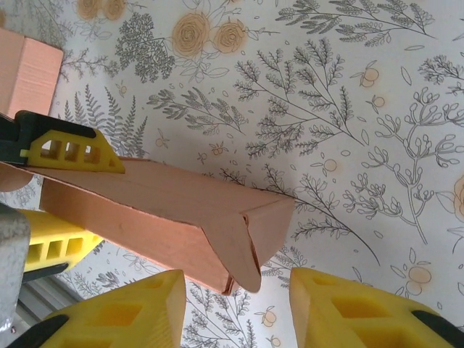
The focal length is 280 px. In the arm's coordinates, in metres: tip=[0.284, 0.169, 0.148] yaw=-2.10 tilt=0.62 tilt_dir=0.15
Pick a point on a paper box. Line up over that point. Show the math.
Paper box: at (30, 61)
Going straight down, the gripper lands at: (308, 223)
Error right in the picture ~ -0.284 m
Error up in the picture ~ 0.168 m
Picture right, in the arm's axes = (cos(yaw), sin(yaw)) = (cos(-2.10), sin(-2.10)) = (-0.505, -0.863)
Picture up, in the arm's axes = (-sin(yaw), cos(yaw)) = (0.863, -0.505)
Move = error right * picture right + error up * picture up = -0.284 * (-0.505, -0.863) + 0.168 * (0.863, -0.505) = (0.288, 0.160) m
Target = tip + move = (0.284, 0.169) + (0.288, 0.160) = (0.572, 0.329) m
Distance to move = sqrt(0.288**2 + 0.160**2) = 0.329 m
Already lined up (within 0.02 m)? 0.329 >= 0.02, so no
